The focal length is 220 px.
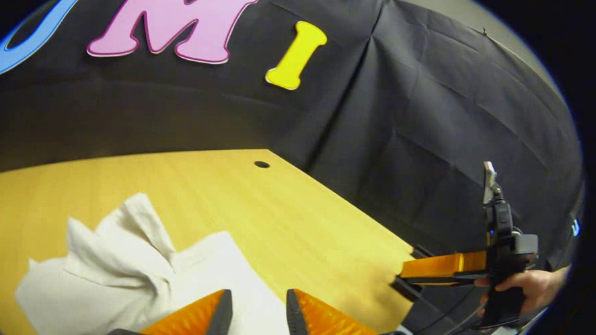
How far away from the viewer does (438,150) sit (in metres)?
0.796

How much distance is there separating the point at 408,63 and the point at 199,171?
90.4cm

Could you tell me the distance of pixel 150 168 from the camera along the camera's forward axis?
1.313ft

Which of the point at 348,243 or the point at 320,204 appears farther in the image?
the point at 320,204

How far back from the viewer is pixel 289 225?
43.8 centimetres

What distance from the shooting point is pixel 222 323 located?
80 mm

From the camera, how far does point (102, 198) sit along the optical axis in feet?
0.864

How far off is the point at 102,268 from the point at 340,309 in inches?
12.21

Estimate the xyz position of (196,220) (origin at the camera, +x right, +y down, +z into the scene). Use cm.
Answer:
(-16.5, 9.7, 31.1)

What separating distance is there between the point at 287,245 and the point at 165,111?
424 mm

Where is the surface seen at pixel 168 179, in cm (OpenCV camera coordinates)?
(-27.0, 2.2, 39.3)

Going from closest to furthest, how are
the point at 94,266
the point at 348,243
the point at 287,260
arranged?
the point at 94,266 → the point at 287,260 → the point at 348,243

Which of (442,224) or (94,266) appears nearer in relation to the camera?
(94,266)

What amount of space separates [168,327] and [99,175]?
441 mm

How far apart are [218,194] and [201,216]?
0.107 meters

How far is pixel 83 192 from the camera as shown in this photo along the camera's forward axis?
249mm

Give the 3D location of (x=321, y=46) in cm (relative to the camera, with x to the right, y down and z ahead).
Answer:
(9.4, -45.1, 60.3)

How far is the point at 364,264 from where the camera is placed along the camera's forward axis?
40.5 cm

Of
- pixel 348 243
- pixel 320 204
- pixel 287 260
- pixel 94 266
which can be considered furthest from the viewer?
pixel 320 204

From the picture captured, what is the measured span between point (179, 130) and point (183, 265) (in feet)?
1.305

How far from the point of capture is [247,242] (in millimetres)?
319

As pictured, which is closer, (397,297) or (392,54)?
(397,297)

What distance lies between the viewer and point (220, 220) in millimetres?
342
